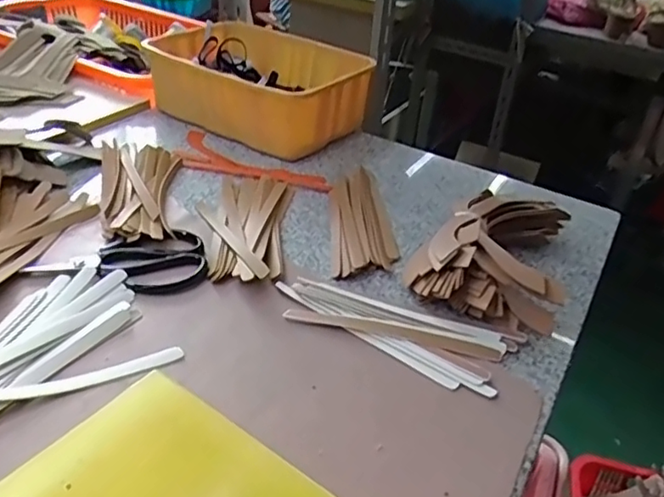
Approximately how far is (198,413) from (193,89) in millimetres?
548

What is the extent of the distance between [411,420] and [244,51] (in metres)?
0.715

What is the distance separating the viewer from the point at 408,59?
1.777 metres

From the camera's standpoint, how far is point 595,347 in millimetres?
1654

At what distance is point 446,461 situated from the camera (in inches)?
17.56

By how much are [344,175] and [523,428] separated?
0.405 meters

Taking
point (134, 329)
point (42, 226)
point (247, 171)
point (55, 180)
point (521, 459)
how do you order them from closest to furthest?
1. point (521, 459)
2. point (134, 329)
3. point (42, 226)
4. point (55, 180)
5. point (247, 171)

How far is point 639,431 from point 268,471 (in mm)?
1478

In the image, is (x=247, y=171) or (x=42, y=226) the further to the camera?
(x=247, y=171)

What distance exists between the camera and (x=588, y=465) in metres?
1.136

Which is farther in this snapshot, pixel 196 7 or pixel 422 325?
pixel 196 7

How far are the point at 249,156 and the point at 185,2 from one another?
5.819 feet

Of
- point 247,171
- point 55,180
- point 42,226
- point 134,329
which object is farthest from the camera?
point 247,171

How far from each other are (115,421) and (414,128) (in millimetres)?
1598

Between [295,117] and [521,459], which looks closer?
[521,459]

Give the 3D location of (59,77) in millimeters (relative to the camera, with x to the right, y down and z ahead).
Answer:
(-416, -261, 916)

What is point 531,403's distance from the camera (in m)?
0.503

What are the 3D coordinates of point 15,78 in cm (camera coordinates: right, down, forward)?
(-46.6, -25.1, 88.5)

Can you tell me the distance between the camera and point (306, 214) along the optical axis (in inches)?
28.25

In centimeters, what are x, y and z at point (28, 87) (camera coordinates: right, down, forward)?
(-44.9, -23.8, 88.8)

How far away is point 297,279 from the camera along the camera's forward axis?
606mm

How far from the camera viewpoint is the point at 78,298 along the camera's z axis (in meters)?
0.555

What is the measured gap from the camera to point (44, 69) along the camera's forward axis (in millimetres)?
917
